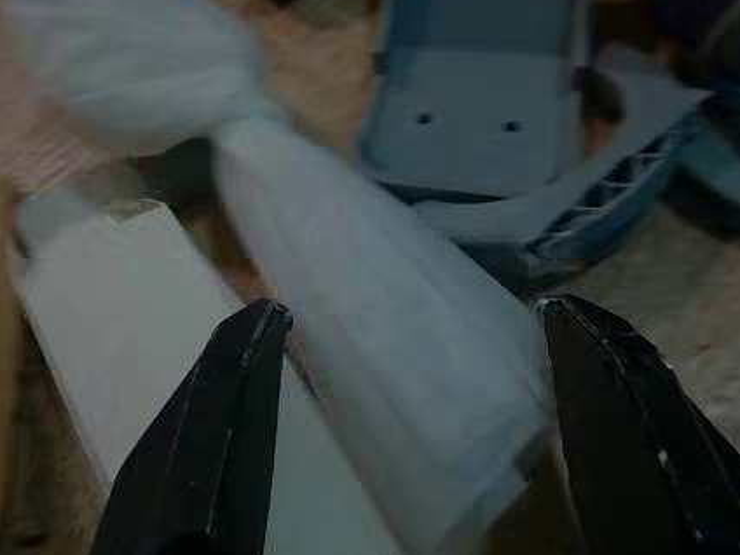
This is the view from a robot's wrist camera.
From the lens, pixel 716,212 is about 13 cm away.
In this image, the twisted white tissue wad seen at 327,283 is behind pixel 609,444 by roughly 2 cm.
The distance from the camera to pixel 421,112 is 15 cm.
Seen from the camera, pixel 505,63 lies at a depth of 15 cm.
Pixel 685,505 appears at a camera distance of 7 cm.
